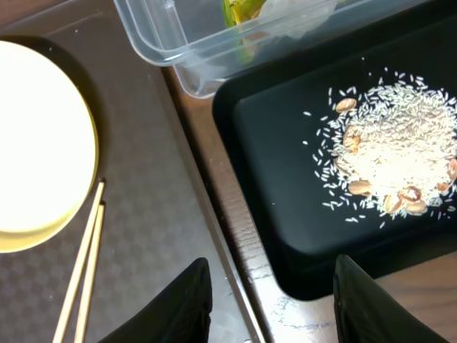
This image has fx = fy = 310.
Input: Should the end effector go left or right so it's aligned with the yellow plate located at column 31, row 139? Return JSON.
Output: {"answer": "left"}
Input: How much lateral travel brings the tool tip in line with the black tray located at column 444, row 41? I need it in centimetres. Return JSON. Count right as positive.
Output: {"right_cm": 15.3}
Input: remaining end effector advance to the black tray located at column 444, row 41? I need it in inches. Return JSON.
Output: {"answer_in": 8.6}
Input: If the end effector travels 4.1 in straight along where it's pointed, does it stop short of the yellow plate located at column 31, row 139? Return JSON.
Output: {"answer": true}
